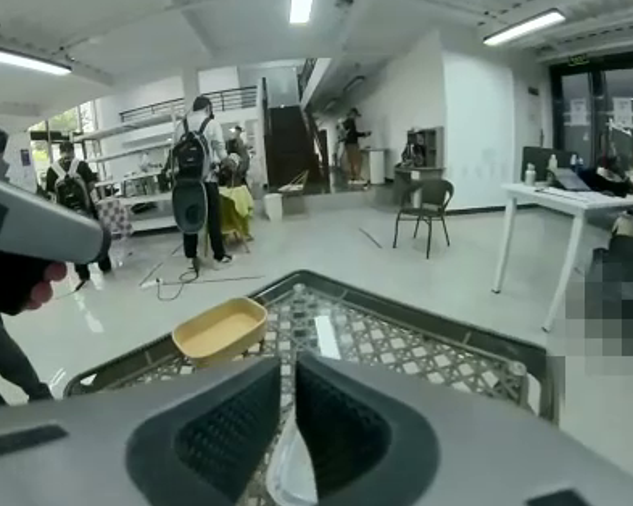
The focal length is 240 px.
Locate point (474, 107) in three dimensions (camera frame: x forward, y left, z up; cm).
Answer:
(291.1, -233.9, 203.6)

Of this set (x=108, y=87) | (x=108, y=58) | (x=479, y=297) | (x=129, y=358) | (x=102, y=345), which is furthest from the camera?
(x=108, y=87)

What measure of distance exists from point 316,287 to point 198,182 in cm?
173.2

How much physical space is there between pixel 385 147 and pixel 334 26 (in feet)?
8.347

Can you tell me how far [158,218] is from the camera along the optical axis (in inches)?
142.26

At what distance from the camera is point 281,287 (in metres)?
0.633

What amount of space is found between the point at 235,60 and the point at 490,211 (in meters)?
4.647

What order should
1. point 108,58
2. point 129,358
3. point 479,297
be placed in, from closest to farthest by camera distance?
1. point 129,358
2. point 479,297
3. point 108,58

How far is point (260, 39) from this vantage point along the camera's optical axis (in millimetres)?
2807

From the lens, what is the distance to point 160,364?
372mm

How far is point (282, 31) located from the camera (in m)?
2.665

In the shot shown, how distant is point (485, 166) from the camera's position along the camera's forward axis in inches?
126.82

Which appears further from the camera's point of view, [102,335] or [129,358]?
[102,335]

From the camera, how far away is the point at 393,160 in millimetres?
4520

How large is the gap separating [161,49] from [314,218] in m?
3.478

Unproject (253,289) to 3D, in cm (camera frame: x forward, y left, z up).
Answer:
(185.4, 48.7, -28.9)

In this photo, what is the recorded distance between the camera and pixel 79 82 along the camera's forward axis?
2.329m

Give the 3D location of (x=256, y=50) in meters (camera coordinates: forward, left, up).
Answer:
(2.968, 0.837, 3.120)

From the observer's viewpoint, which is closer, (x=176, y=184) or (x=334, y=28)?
(x=176, y=184)

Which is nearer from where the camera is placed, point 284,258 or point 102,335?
point 102,335

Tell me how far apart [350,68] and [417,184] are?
365.5 cm

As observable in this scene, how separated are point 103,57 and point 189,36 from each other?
1315mm

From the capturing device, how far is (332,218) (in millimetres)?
3667
